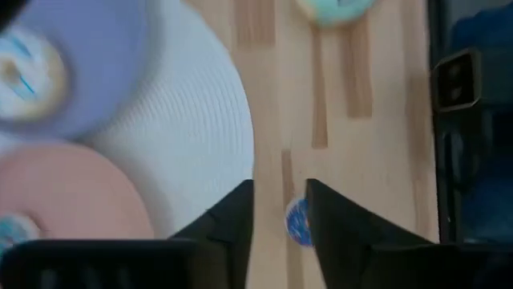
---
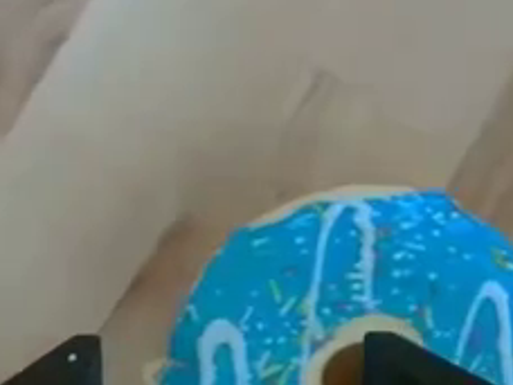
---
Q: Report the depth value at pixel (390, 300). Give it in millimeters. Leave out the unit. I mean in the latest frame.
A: 147
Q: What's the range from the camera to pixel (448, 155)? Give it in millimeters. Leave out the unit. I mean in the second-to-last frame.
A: 235
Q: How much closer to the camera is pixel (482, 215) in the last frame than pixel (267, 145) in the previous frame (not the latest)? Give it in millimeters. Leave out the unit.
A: 74
